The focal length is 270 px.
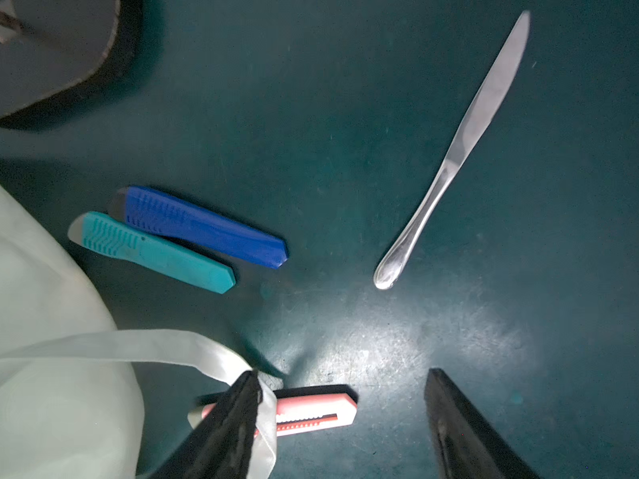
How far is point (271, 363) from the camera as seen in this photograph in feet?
0.807

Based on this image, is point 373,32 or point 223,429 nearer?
point 223,429

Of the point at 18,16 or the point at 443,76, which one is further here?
the point at 18,16

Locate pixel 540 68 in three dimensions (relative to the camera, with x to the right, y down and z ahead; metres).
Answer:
(0.142, -0.102, 0.165)

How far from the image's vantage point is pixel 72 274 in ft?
0.788

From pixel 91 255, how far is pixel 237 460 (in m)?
0.283

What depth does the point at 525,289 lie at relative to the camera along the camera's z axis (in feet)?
0.611

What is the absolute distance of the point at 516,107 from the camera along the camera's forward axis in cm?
17.1

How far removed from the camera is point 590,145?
164 millimetres

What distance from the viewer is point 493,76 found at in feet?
0.562

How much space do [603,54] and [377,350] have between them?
0.238m

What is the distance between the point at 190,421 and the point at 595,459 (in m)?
0.347

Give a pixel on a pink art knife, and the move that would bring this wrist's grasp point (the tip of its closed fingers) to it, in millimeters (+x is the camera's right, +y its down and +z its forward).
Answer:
[310, 410], offset (-16, 89, 142)

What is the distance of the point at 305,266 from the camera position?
0.223 metres

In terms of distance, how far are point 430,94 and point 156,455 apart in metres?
0.417

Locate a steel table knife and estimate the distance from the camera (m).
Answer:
[456,149], 0.183 m

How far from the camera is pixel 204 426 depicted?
7.1cm

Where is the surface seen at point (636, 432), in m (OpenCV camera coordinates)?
(0.228, 0.130, 0.184)

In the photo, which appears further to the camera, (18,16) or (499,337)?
(18,16)
